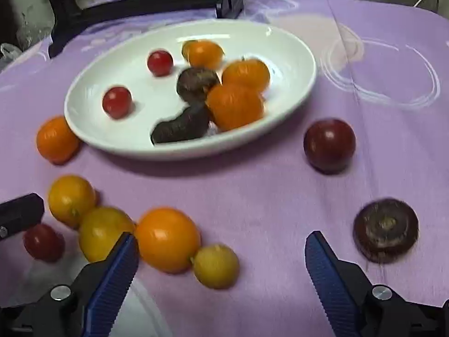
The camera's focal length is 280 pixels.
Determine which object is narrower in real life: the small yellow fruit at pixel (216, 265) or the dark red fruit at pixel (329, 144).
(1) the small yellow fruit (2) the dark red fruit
1
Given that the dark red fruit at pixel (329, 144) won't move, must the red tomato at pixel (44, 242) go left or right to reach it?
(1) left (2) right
2
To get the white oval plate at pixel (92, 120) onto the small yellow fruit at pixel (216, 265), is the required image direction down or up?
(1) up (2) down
2
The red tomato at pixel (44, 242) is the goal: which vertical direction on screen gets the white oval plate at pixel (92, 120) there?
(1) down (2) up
1
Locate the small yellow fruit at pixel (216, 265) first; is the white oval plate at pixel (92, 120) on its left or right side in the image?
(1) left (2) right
1
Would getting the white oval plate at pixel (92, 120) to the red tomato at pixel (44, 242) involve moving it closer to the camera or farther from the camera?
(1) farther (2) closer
2
